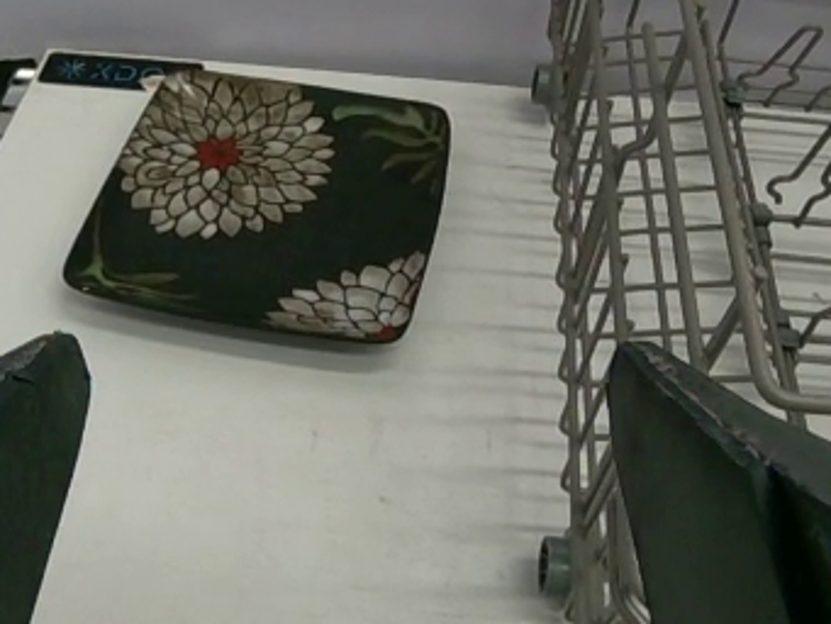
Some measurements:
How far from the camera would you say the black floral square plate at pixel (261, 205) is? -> It's 22.5 inches away.
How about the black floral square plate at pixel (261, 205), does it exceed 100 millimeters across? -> Yes.
